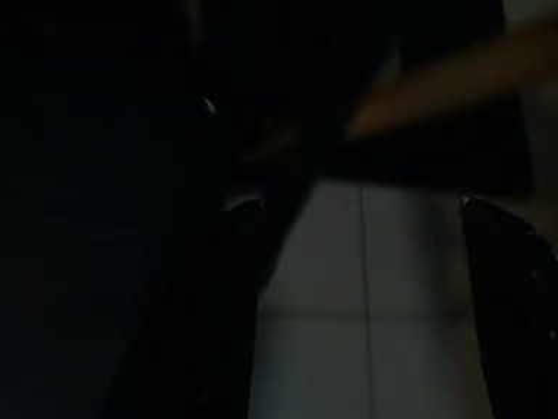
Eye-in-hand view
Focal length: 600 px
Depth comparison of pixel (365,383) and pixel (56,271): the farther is pixel (365,383).
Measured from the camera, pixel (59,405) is 31.7cm away.
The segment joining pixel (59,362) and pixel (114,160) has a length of 12.1cm.
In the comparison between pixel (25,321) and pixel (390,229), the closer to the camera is pixel (25,321).
